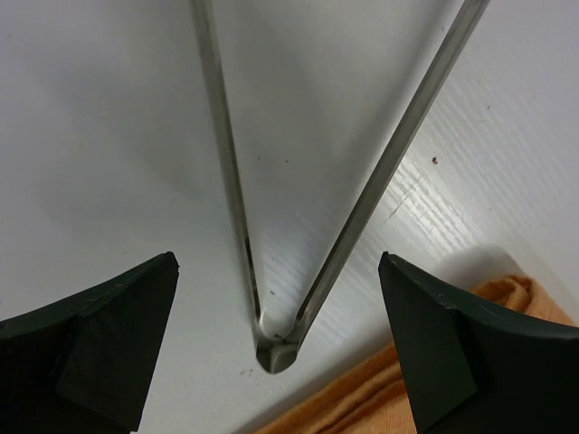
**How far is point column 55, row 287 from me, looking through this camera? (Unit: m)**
0.199

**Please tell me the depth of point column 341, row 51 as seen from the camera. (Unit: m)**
0.153

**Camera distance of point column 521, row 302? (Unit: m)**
0.164

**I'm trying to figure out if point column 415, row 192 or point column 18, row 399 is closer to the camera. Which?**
point column 18, row 399

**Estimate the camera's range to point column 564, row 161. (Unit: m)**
0.167

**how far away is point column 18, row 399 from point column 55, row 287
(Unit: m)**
0.159

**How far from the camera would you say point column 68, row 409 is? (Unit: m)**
0.078

